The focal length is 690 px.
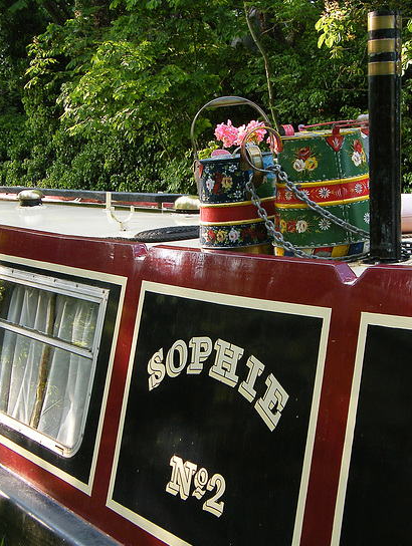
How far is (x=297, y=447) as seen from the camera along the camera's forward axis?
5.92 feet

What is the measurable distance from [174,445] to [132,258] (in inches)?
27.0

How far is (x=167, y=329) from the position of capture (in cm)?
227

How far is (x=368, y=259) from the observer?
1.99m

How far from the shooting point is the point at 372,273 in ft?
5.62

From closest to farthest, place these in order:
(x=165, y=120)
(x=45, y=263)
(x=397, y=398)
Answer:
(x=397, y=398) → (x=45, y=263) → (x=165, y=120)

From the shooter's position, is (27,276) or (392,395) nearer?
(392,395)

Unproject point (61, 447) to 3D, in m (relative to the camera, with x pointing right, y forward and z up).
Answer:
(-0.56, 2.68, -0.68)

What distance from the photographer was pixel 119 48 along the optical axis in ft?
34.8

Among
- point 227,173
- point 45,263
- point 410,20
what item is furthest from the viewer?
point 410,20

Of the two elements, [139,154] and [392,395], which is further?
[139,154]

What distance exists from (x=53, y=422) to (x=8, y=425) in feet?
1.19

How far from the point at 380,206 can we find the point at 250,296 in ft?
1.47

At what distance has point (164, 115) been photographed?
450 inches

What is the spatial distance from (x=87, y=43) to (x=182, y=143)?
2.64 meters

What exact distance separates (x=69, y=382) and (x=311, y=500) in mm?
1251

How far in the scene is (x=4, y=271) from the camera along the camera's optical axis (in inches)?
124

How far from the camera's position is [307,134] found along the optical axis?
2008 mm

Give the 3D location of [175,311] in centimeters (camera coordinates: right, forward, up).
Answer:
(-10, 227, -13)

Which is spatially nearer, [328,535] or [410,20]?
[328,535]

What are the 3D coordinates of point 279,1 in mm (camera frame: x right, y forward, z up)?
(1130, 10610, 4153)

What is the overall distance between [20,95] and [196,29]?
8013 millimetres

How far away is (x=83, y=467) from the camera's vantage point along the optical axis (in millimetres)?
2568
